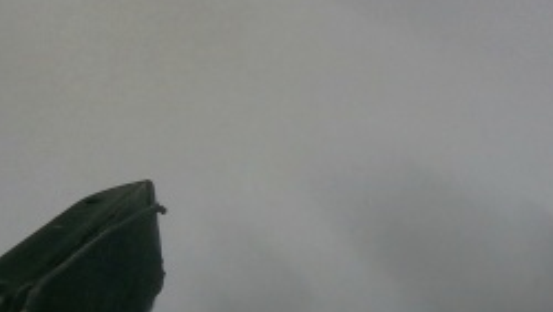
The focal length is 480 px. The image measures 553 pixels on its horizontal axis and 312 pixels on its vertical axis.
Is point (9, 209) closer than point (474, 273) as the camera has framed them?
No

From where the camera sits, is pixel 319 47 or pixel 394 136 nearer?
pixel 394 136

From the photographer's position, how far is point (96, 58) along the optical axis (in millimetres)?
238

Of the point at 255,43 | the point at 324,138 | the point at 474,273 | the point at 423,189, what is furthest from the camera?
the point at 255,43

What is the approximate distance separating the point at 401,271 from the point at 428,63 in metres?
0.094

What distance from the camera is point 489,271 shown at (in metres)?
0.132

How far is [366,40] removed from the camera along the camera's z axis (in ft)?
0.687

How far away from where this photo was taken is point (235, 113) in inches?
7.71

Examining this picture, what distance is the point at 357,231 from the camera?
0.150 meters

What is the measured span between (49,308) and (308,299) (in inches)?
3.46

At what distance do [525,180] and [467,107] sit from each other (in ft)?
0.123

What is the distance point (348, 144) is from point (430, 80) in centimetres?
4.5

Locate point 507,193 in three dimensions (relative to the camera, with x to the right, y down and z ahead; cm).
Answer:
(7.5, 1.2, 14.7)

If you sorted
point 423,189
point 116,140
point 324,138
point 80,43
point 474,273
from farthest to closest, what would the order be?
1. point 80,43
2. point 116,140
3. point 324,138
4. point 423,189
5. point 474,273

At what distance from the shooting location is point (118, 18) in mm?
258

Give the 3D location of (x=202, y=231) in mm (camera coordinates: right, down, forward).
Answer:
(-24, 25, 163)

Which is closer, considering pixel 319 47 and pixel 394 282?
pixel 394 282

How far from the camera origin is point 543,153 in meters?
0.153

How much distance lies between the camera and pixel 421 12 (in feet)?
0.708

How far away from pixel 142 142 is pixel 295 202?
0.229 ft

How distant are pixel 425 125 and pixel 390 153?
0.019 meters

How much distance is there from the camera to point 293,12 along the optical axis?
0.234m

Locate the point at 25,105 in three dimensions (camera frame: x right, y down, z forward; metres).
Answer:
(-0.107, -0.022, 0.226)
